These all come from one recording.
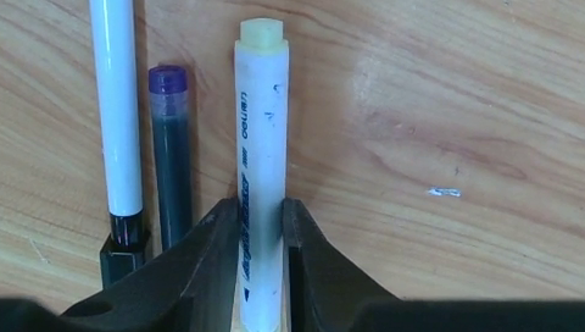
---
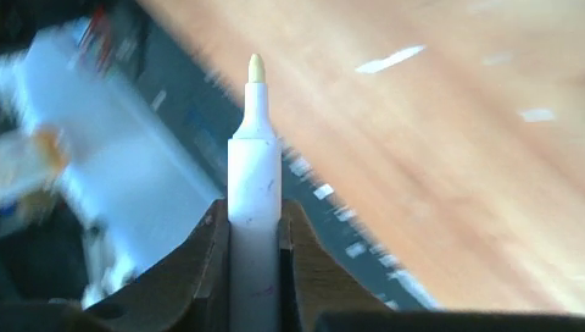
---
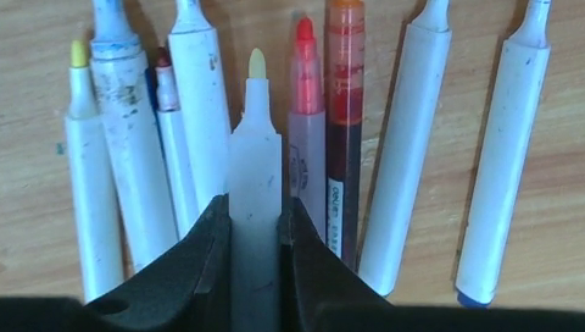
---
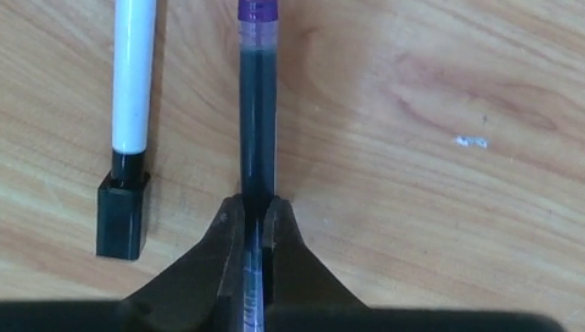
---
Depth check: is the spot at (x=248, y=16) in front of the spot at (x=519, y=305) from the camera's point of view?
Yes.

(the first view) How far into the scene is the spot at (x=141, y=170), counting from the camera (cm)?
Roughly 14.3 cm.

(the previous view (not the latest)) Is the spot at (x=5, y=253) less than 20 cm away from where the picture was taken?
Yes.

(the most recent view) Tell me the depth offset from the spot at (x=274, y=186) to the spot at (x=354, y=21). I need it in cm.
Roughly -2.1 cm.

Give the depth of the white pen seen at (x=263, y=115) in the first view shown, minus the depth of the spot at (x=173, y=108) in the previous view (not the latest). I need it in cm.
-2.4 cm.

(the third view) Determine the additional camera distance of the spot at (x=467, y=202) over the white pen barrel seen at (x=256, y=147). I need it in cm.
Roughly 5.3 cm.

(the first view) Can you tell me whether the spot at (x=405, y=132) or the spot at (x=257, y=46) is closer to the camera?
The spot at (x=257, y=46).

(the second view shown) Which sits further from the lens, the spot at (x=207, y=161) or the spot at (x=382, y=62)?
The spot at (x=207, y=161).

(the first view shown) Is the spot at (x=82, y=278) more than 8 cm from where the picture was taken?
Yes.

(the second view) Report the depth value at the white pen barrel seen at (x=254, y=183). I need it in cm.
Roughly 12.3 cm.

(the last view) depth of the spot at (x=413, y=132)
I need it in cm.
Roughly 14.6 cm.

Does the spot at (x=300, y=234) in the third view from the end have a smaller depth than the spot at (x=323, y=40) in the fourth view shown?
Yes.

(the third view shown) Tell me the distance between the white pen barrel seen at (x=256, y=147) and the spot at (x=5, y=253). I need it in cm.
Roughly 10.6 cm.

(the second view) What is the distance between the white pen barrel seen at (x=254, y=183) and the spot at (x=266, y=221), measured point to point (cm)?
Roughly 0.9 cm.

